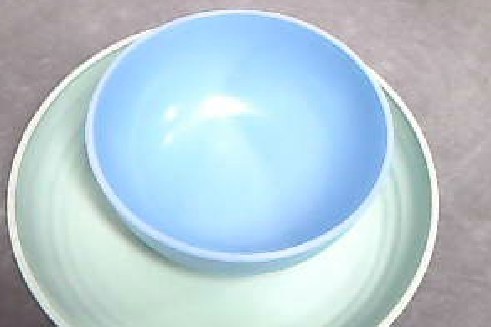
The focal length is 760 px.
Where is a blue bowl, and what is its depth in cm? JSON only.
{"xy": [240, 128], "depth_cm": 39.9}
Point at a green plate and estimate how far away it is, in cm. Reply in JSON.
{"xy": [176, 326], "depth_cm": 32.3}
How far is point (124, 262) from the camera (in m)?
0.34
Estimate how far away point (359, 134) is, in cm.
36.5
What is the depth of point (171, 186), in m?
0.37
